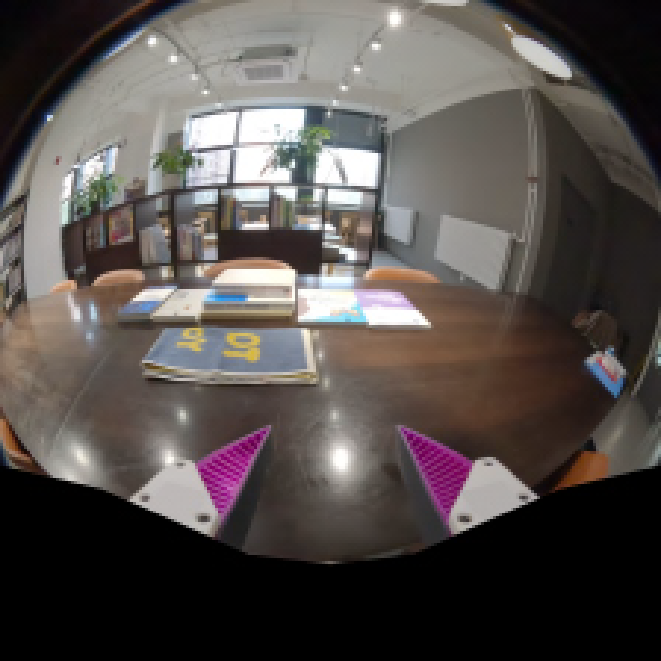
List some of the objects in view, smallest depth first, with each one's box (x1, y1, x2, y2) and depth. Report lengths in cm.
blue book: [142, 328, 316, 384], 50.3 cm
stack of books: [201, 269, 295, 319], 68.3 cm
orange chair: [91, 269, 145, 286], 95.9 cm
orange chair: [204, 257, 292, 277], 102.2 cm
orange chair: [363, 266, 440, 283], 116.8 cm
green potted plant: [153, 145, 204, 189], 146.9 cm
green potted plant: [263, 127, 333, 183], 147.7 cm
white radiator: [434, 215, 511, 292], 269.1 cm
white radiator: [384, 207, 416, 245], 485.8 cm

